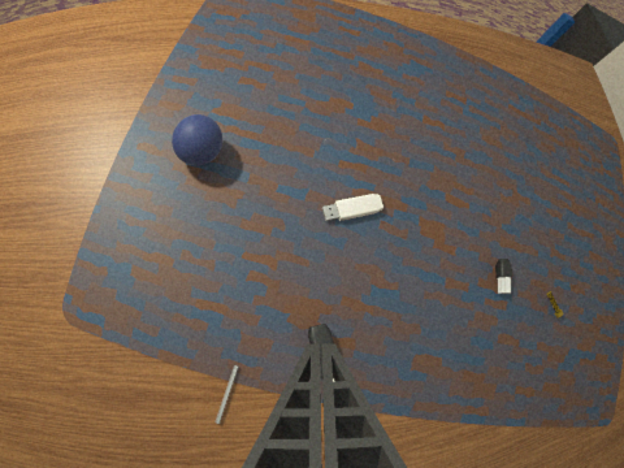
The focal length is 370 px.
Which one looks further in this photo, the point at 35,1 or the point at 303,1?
the point at 35,1

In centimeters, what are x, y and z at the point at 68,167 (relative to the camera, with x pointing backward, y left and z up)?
(-28.8, 22.5, 6.2)

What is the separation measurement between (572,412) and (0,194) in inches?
25.13

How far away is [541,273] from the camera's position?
33.9 centimetres

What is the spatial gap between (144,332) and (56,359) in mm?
89

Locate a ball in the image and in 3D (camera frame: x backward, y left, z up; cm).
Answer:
(196, 139), at (-27.0, 8.9, 7.2)

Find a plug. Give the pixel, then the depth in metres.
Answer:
(352, 207), 0.311 metres

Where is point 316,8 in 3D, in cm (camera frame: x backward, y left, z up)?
(-37.6, -0.4, 26.2)

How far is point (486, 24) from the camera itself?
1.55 m

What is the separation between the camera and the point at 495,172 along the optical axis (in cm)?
35.9

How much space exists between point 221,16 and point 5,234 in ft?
1.04

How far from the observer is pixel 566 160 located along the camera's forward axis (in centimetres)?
38.7

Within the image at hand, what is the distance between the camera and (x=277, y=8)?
14.46 inches

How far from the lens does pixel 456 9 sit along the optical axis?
1.54m

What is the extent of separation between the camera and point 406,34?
0.39m

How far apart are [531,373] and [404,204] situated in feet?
0.71

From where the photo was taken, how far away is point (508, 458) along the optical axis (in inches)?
11.26

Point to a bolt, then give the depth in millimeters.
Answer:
[555, 304], 326 millimeters

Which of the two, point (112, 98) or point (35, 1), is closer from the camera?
point (112, 98)
